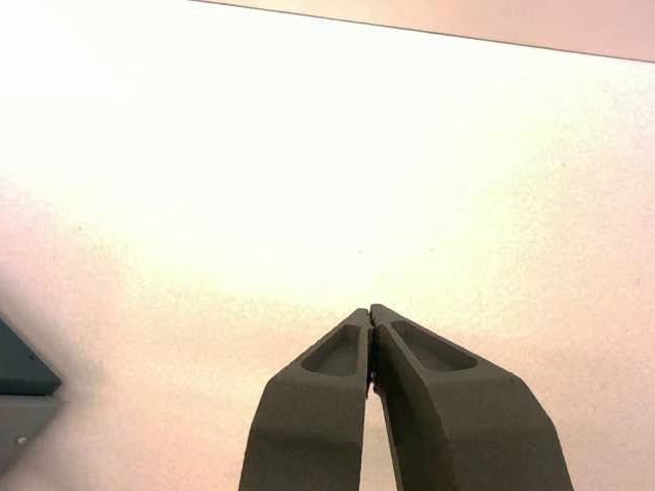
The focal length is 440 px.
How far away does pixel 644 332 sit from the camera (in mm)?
296

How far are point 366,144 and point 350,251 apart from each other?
0.319ft

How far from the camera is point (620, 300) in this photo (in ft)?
1.004

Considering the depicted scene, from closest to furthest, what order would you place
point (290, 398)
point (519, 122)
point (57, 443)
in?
1. point (290, 398)
2. point (57, 443)
3. point (519, 122)

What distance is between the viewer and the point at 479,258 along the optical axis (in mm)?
325

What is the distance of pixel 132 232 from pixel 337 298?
6.74 inches

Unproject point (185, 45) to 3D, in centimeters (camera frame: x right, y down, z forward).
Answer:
(-13.6, -19.3, 42.2)

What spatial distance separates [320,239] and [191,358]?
0.416ft

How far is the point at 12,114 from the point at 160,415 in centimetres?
30.9

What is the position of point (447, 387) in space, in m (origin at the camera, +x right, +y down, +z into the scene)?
(0.023, 0.027, 0.081)

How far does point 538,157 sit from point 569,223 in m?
0.063

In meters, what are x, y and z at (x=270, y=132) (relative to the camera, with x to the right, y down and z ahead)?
(-0.048, -0.098, 0.378)

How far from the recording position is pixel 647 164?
0.344 m

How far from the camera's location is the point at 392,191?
0.350m

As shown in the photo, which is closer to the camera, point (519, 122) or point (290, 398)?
point (290, 398)

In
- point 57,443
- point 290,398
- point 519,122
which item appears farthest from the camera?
point 519,122

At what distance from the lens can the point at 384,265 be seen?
12.89 inches

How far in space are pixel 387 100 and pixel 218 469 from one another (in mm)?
316

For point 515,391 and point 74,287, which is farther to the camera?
point 74,287

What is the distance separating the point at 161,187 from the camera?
1.194 ft

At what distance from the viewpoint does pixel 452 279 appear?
0.320 metres

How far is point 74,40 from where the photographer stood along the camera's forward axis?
17.06 inches

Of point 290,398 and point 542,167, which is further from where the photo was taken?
point 542,167
